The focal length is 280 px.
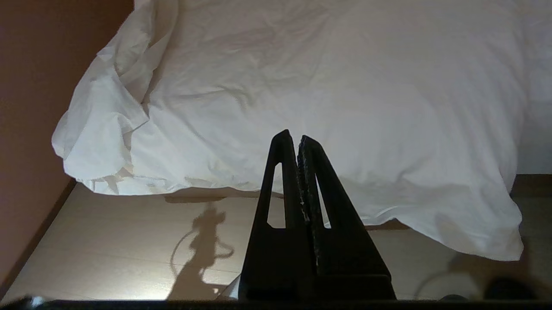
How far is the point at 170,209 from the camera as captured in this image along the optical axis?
144.6 centimetres

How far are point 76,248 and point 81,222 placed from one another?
0.17 metres

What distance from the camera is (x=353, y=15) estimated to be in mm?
614

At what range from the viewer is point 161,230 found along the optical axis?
1398 mm

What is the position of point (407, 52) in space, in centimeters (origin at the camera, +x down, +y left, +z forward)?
(-19.5, -24.5, 51.5)

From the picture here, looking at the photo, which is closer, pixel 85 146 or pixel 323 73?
pixel 323 73

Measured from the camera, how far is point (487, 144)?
0.43 metres

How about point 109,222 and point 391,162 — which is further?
point 109,222

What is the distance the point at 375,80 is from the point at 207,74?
1.687ft

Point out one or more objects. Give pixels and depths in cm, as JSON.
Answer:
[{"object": "floor", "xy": [108, 240], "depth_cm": 152.2}]

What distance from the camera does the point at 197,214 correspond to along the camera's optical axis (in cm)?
135.8

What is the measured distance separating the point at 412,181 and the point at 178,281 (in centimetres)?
110.8

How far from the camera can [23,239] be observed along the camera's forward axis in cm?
165.5

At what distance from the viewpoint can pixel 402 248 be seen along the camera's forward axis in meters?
0.93

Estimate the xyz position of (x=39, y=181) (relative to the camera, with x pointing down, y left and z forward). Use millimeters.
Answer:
(152, 1493, 1742)

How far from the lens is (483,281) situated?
0.79m

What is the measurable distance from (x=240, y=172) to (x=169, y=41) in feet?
2.09

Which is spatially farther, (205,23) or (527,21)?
(205,23)
